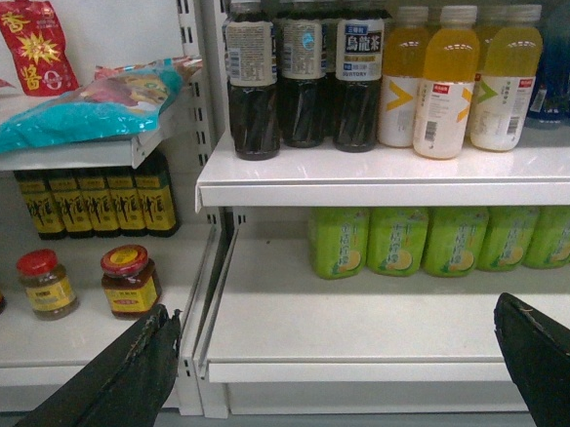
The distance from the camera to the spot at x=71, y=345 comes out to 615 mm.
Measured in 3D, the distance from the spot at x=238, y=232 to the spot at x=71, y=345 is 395 mm.
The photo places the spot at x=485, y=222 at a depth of 670 mm.
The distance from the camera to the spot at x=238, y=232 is 892 mm.
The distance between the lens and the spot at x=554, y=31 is 604 mm.
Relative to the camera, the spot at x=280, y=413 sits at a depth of 703 mm.
